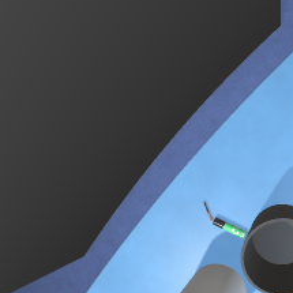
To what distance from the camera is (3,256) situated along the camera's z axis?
858mm

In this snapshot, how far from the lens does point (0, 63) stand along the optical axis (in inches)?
17.91

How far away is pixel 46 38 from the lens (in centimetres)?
49.2

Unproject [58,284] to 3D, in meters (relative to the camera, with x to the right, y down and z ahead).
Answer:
(-0.632, 0.816, 1.660)

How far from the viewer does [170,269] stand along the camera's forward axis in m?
0.38

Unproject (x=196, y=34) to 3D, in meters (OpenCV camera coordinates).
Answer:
(0.128, -0.335, 0.812)

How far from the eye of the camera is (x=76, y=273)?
158.1 centimetres

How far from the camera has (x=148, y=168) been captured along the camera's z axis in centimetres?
138.0

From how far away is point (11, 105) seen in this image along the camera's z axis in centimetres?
54.0

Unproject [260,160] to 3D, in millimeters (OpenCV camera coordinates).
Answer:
(141, 16, 332)

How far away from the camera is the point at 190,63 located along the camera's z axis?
0.92m

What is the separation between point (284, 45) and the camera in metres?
1.13
